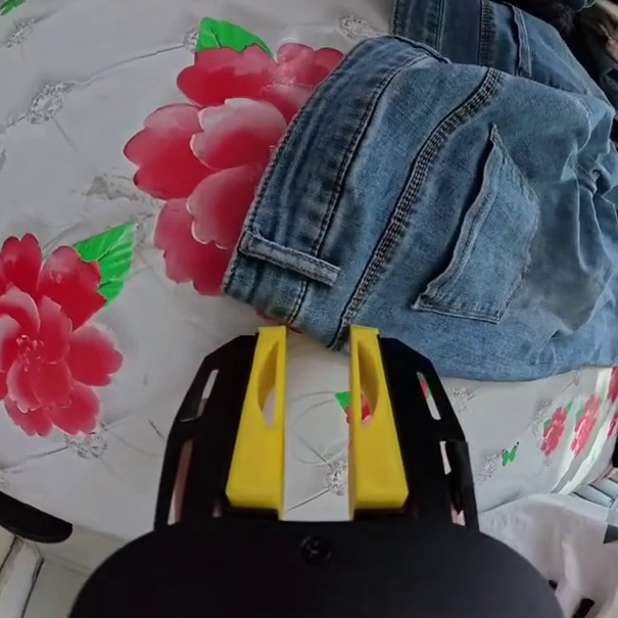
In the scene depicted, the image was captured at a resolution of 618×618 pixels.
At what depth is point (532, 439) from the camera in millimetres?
293

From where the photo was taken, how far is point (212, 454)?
0.068 m

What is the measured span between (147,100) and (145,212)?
0.256 feet

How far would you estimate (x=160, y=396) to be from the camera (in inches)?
6.38

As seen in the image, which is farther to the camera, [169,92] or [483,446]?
[483,446]

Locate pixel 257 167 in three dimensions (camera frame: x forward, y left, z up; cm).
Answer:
(16.7, 3.2, 8.8)

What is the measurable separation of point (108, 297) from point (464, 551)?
0.645ft

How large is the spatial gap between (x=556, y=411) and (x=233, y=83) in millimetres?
532

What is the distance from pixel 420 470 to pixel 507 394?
27.8cm

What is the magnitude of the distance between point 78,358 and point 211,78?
199 millimetres

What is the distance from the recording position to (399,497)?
0.186 ft

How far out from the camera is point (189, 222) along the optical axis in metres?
0.160

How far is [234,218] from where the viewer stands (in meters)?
0.167

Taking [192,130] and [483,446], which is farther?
[483,446]

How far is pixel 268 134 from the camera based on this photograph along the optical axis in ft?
0.543

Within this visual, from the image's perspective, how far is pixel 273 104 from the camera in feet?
0.537

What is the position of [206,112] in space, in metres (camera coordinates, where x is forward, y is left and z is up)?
(0.154, 0.066, 0.125)

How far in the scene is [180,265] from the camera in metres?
0.161

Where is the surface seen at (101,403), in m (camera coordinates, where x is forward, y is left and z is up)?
(0.150, 0.134, -0.058)

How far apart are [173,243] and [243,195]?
0.051 m
